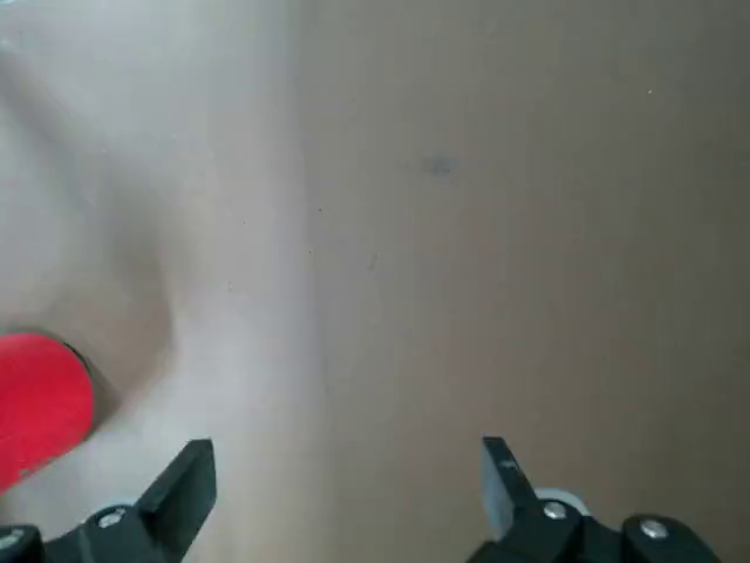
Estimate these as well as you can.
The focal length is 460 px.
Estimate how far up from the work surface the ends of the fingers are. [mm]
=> 448
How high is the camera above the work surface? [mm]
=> 596
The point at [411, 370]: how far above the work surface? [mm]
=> 0
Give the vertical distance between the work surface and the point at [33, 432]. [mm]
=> 109
